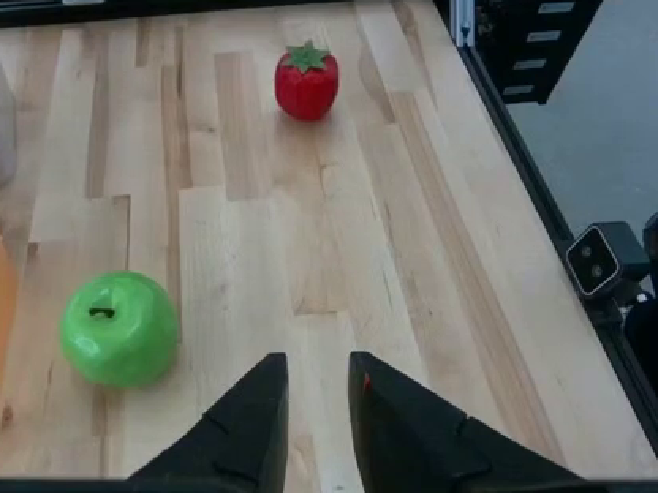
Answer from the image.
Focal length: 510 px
Turning the picture a quarter turn clockwise, is the green apple then above or below the red strawberry at (x=306, y=68)?
Answer: above
If the image were wrongly displayed as its mirror image, which way would one look from the red strawberry at (x=306, y=68) to find the green apple, right or left?
Answer: right
